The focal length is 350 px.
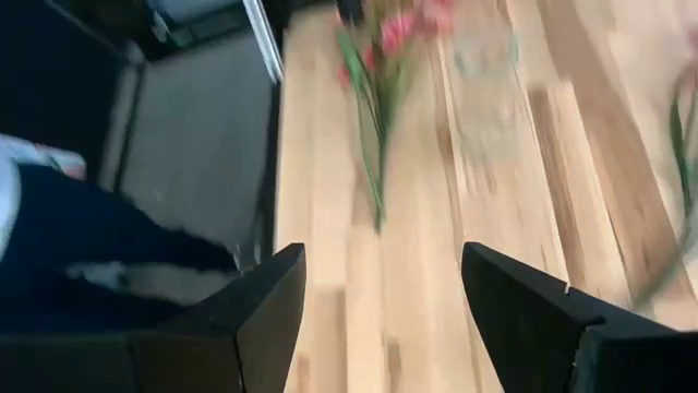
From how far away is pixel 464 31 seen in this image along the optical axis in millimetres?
443

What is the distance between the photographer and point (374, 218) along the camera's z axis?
1.341ft

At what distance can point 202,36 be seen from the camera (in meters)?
0.611

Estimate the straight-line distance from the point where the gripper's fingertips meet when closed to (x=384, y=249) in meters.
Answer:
0.288

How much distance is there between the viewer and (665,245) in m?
0.306

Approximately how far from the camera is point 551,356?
66mm

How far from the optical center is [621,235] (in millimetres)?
319

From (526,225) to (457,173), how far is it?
89 millimetres

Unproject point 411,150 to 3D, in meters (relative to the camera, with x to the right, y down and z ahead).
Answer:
(0.067, -0.055, 0.419)

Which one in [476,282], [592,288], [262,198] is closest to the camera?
[476,282]

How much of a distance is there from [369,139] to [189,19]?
17.21 inches

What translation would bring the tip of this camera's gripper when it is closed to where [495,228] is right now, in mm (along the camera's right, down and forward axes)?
(133, 14, 250)

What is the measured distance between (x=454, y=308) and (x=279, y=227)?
230mm

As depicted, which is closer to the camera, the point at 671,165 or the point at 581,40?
the point at 671,165

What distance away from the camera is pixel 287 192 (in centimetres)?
46.4

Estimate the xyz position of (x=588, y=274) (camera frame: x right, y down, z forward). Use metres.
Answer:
(0.212, 0.071, 0.319)

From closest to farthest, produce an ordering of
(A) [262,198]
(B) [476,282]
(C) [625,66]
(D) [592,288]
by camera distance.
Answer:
(B) [476,282], (D) [592,288], (C) [625,66], (A) [262,198]

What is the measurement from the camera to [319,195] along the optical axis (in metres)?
0.445

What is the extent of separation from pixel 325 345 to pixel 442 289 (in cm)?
14.0

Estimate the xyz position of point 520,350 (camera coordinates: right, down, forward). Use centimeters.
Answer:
(3.6, 3.3, 7.6)

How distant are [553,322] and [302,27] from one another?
575 millimetres

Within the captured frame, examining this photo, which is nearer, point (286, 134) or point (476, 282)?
point (476, 282)

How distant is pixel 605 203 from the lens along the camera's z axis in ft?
1.086

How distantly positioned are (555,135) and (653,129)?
0.083 m

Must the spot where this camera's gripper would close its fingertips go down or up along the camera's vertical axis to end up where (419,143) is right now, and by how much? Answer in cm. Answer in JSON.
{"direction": "up", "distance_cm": 8.1}

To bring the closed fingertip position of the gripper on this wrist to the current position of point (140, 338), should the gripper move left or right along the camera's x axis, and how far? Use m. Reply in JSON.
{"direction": "left", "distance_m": 0.032}

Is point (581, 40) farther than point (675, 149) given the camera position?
Yes
